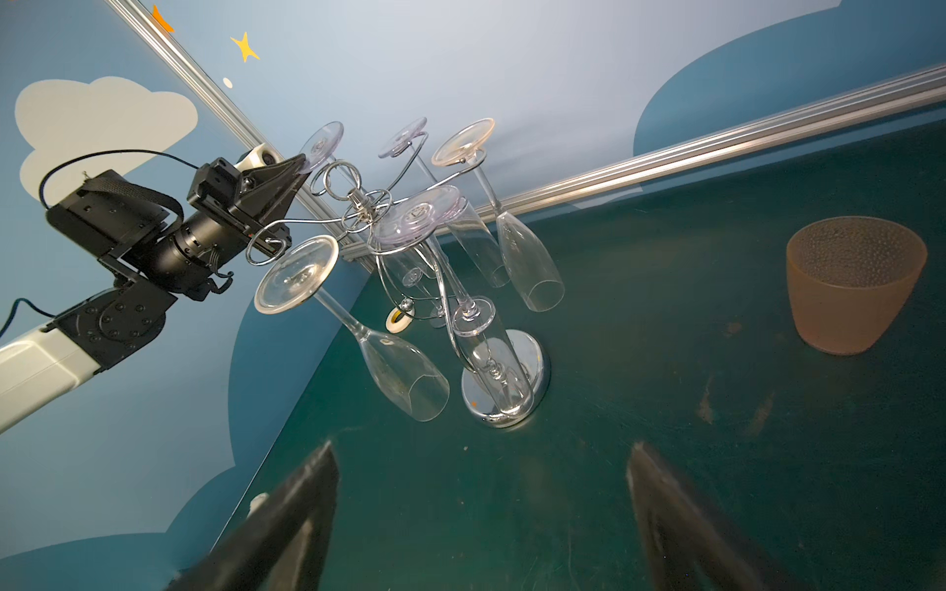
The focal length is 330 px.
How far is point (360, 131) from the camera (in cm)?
72.2
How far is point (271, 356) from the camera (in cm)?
79.6
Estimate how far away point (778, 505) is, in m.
0.29
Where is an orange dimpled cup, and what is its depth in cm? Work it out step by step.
Position in the image: (855, 257)
Endpoints: (856, 216), (856, 353)
Size in pixels = 353 − 216 = 137 px
True size ≈ 12.4 cm
Depth = focal length × true size / size in pixels = 330 × 12.4 / 137 = 29.9 cm
